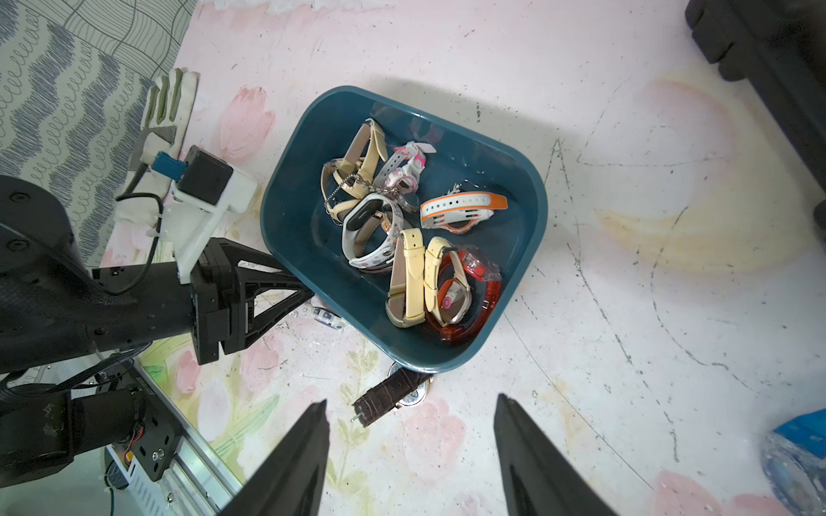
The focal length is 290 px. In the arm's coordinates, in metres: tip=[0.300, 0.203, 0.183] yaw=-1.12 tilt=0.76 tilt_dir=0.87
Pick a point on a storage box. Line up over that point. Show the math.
Storage box: at (293, 200)
Going straight down, the gripper lands at: (480, 358)
Offset right in the picture ≈ -0.185 m
Offset up in the picture ≈ 0.145 m
Picture right, in the arm's axes = (cos(yaw), sin(yaw)) = (cos(-1.12), sin(-1.12)) = (0.436, -0.900)
Picture up, in the arm's axes = (-sin(yaw), cos(yaw)) = (0.900, 0.436)
Move = offset right × picture right + offset up × picture up = -0.185 × (0.436, -0.900) + 0.145 × (0.900, 0.436) = (0.050, 0.230) m
Target = tip + move = (0.300, 0.203) + (0.050, 0.230) = (0.350, 0.433) m
Length of the move = √(0.050² + 0.230²) = 0.235 m
Lined up before the move (within 0.02 m)? 0.235 ≥ 0.02, so no
